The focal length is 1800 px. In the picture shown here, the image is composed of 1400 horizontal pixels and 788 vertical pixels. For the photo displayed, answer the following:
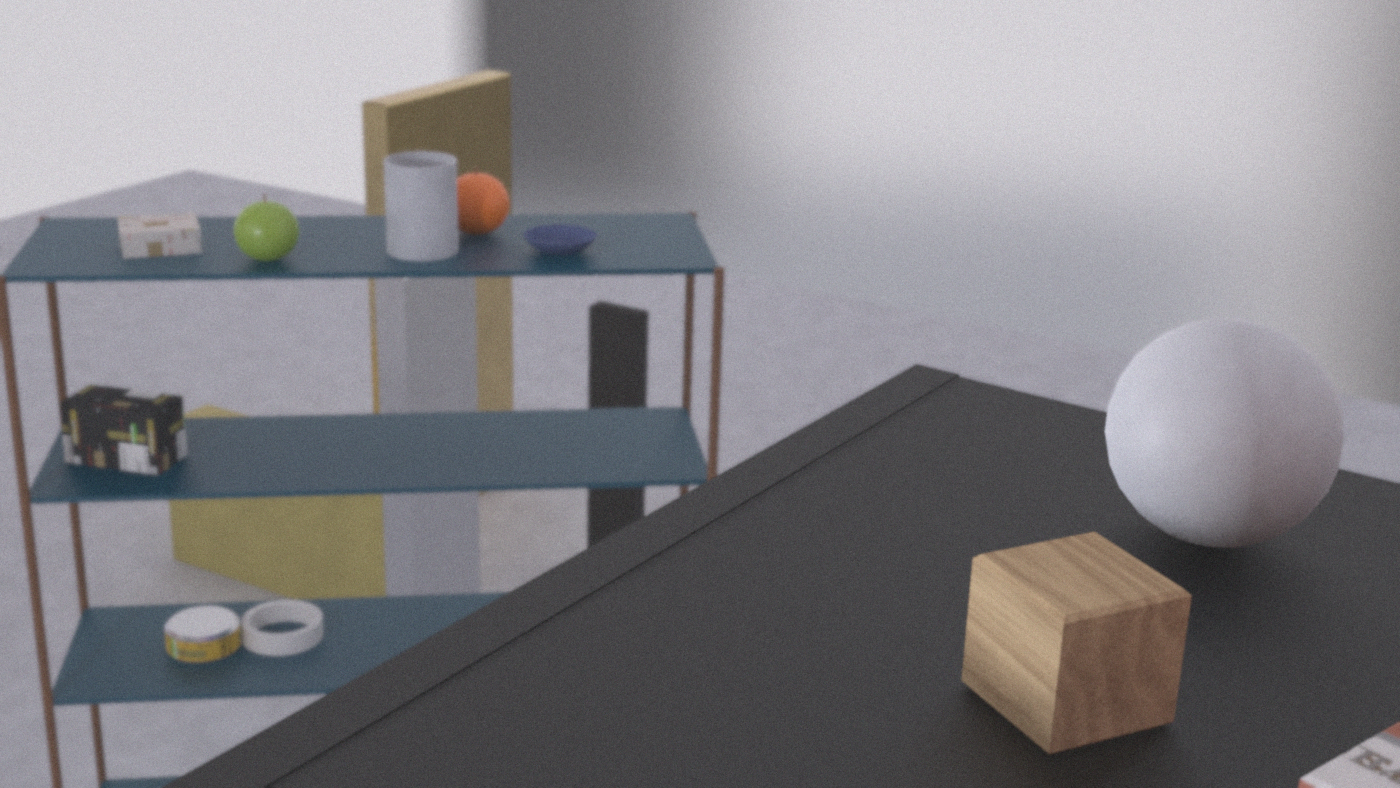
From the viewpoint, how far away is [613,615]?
408 millimetres

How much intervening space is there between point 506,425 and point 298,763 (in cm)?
181.6

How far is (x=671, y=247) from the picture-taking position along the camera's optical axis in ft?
6.575

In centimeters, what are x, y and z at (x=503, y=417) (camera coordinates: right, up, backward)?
(-23.8, -2.8, -218.0)

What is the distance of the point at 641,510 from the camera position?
340.7cm

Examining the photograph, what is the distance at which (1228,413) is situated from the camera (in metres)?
0.420

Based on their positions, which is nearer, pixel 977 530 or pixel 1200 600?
pixel 1200 600

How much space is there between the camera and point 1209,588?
430 mm

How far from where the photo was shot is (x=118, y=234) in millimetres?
1988

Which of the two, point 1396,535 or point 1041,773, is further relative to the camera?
point 1396,535

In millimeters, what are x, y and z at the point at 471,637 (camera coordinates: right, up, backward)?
(-50, -53, -395)

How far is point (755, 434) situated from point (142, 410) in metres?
2.300

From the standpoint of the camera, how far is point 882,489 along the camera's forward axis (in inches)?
18.85

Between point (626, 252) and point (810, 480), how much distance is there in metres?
1.512

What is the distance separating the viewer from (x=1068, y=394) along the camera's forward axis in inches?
175.43

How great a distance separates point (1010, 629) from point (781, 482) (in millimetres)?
127

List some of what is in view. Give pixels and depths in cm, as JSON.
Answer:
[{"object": "ball", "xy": [1224, 432], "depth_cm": 41.9}]

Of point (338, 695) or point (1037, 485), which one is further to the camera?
point (1037, 485)
